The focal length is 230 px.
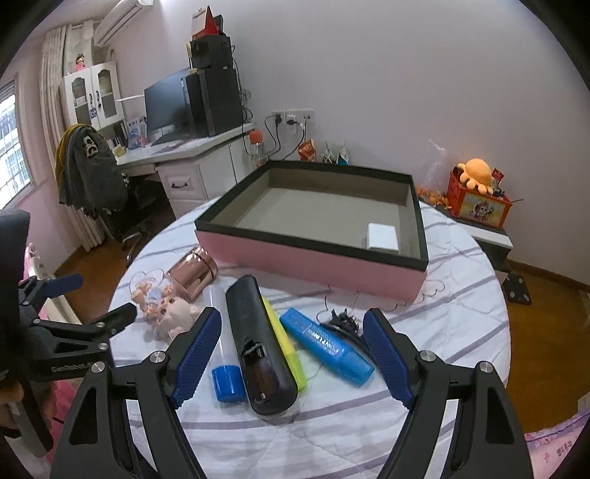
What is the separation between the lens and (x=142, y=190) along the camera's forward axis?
123.7 cm

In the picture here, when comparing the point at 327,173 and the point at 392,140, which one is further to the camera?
the point at 392,140

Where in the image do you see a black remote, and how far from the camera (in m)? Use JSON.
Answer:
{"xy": [254, 332], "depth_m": 0.194}

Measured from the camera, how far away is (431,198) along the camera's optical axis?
958 millimetres

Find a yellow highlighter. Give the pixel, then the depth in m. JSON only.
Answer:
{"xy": [286, 346], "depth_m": 0.187}

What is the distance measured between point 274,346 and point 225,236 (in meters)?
0.15

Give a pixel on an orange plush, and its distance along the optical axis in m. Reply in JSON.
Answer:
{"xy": [476, 171], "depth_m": 0.729}

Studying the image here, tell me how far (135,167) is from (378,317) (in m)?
1.41

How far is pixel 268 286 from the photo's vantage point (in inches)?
10.31

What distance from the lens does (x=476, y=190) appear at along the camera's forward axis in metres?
0.75

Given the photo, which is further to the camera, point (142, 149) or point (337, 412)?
point (142, 149)

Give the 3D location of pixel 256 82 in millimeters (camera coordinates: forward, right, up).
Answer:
(1031, -197, 977)

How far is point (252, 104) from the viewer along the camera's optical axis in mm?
1133

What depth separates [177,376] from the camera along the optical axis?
0.06 m

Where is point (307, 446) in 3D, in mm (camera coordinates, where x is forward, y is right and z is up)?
(126, 13, -147)

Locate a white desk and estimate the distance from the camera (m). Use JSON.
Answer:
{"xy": [192, 155], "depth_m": 0.853}

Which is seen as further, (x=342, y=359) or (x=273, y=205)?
(x=273, y=205)

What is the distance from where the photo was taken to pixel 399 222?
0.33m

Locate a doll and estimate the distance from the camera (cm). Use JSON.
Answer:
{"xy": [172, 310], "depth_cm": 20.4}

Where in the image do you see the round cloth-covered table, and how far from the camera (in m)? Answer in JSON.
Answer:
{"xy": [461, 295], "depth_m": 0.215}

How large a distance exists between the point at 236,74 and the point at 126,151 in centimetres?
125.6

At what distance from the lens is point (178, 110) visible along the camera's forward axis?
111.9 centimetres

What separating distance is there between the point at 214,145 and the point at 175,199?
361 millimetres
